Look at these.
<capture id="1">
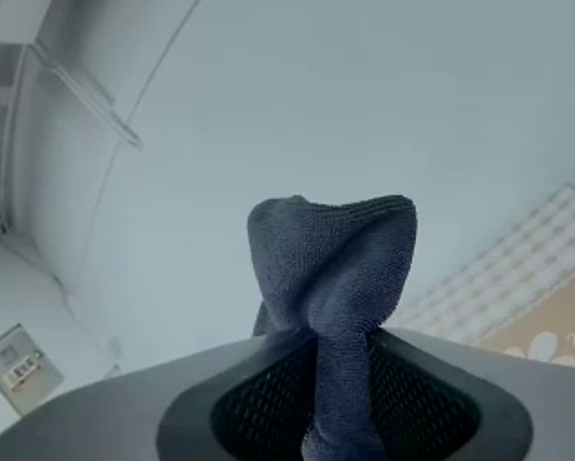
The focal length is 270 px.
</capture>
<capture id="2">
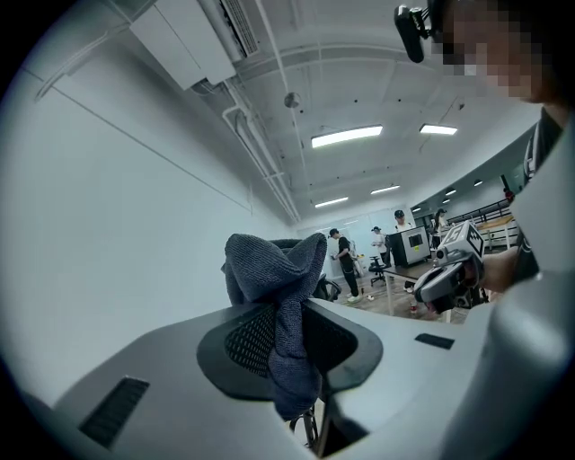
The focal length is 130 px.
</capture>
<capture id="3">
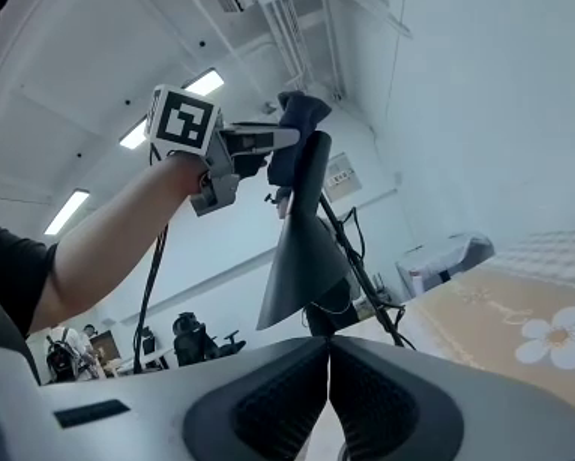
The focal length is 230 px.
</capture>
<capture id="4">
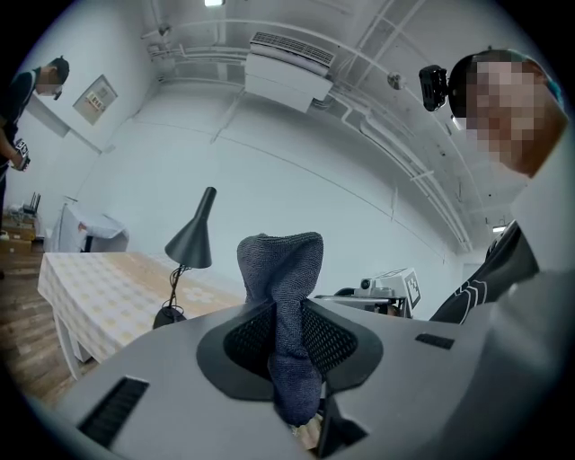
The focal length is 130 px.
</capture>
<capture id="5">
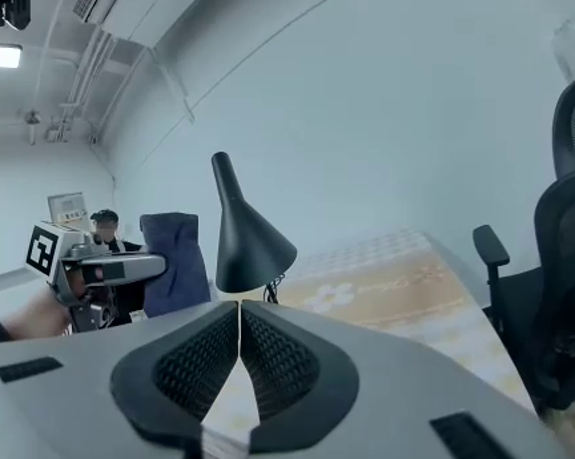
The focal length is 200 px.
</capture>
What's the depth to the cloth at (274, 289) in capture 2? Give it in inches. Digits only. 3.7
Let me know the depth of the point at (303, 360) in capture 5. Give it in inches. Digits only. 2.9
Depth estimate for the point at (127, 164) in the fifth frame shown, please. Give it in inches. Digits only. 72.3
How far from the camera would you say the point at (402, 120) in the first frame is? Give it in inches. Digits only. 30.5
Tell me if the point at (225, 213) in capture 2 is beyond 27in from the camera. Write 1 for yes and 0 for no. 1
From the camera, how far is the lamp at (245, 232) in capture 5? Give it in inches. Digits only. 12.1
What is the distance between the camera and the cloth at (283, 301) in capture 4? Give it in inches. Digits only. 3.8
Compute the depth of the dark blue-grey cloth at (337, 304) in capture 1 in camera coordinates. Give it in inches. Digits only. 3.9
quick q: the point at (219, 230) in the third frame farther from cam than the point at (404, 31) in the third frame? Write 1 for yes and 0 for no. 1
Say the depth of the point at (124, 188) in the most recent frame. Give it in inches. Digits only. 77.5
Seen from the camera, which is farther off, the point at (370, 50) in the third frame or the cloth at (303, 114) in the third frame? point at (370, 50) in the third frame
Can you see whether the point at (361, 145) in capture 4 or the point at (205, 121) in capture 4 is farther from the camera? point at (361, 145) in capture 4
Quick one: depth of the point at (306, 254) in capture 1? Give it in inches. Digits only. 4.0
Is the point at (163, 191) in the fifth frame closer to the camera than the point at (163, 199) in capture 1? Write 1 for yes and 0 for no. 0
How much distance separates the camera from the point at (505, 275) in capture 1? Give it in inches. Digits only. 24.6
